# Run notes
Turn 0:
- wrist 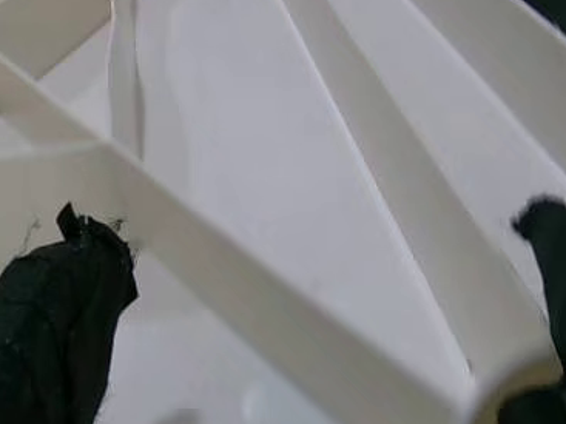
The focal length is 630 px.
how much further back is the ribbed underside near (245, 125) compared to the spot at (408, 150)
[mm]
The ribbed underside near (245, 125) is 34 millimetres farther back.

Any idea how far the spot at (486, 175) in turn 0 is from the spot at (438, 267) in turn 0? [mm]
That's roughly 40 millimetres.

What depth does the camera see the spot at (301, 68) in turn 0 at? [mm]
I'd say 232 millimetres.

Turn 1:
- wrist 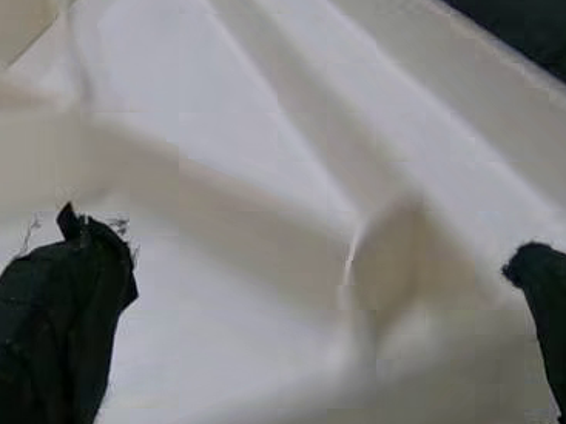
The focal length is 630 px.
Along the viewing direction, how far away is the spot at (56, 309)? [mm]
74 millimetres or so.

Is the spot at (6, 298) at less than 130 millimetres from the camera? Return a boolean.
true

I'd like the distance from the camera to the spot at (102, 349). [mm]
Roughly 89 millimetres from the viewpoint.

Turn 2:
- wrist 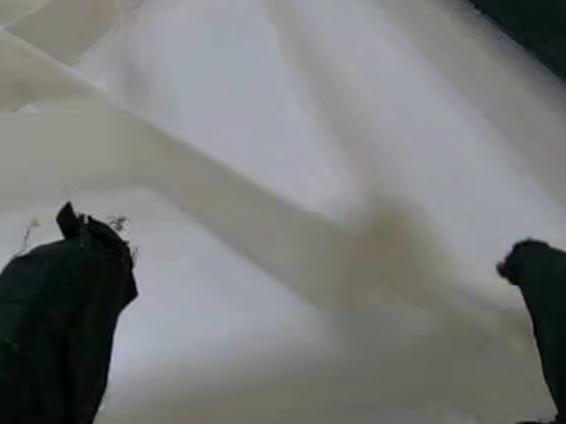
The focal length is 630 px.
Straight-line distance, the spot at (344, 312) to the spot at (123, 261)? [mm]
66 millimetres

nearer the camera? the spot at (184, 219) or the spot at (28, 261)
The spot at (28, 261), I think.

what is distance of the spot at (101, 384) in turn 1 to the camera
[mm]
About 89 millimetres from the camera.

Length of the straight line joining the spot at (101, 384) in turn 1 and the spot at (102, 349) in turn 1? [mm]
Approximately 5 millimetres.

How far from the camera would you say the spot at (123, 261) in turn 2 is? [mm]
Maybe 102 millimetres.

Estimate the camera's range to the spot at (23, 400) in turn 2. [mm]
Its depth is about 65 millimetres.

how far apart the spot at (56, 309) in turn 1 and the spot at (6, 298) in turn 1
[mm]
roughly 6 millimetres

